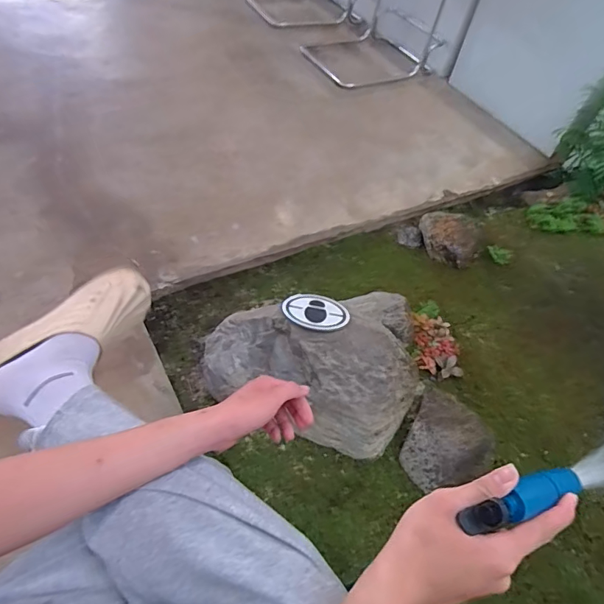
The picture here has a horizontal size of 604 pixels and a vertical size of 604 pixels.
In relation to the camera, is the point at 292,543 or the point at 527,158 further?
the point at 527,158

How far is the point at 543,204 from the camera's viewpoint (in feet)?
5.726

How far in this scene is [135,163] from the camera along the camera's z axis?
1687mm

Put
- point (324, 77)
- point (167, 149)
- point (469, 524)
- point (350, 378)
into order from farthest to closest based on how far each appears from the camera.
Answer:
1. point (324, 77)
2. point (167, 149)
3. point (350, 378)
4. point (469, 524)

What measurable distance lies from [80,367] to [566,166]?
6.444 ft

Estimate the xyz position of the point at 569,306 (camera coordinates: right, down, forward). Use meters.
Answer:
(0.832, 0.015, 1.403)

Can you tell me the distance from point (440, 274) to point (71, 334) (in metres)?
1.224

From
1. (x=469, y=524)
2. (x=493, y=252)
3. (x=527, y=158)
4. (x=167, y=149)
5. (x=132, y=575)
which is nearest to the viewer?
(x=469, y=524)

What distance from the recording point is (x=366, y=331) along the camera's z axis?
118.1cm

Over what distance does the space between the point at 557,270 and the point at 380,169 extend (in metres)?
0.777

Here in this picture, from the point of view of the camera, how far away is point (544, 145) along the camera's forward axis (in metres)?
2.034

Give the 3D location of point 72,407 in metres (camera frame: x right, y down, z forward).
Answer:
(-0.275, 0.126, 0.541)

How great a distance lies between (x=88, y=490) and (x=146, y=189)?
1.354 m

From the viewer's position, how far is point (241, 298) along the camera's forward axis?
1.418 meters

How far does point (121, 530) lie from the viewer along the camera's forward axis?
1.469 feet

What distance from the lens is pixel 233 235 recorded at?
1481 millimetres

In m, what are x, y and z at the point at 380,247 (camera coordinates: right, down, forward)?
(0.279, -0.193, 1.607)

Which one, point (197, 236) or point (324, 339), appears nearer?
point (324, 339)

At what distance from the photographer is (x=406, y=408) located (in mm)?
1167

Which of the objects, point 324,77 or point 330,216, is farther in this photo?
point 324,77

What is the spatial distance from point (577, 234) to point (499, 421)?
0.857 metres

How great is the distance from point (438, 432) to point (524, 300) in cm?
63.7

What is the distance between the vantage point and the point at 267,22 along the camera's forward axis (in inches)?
93.64
